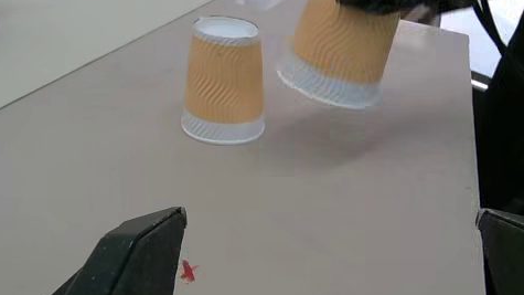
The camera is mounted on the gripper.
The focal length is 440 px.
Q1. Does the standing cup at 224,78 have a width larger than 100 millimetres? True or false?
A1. False

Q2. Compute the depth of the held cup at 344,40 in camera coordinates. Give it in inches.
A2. I'd say 12.0 inches.

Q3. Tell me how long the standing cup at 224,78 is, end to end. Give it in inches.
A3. I'd say 4.0 inches.

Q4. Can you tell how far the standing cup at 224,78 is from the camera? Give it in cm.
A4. Around 33.5 centimetres.

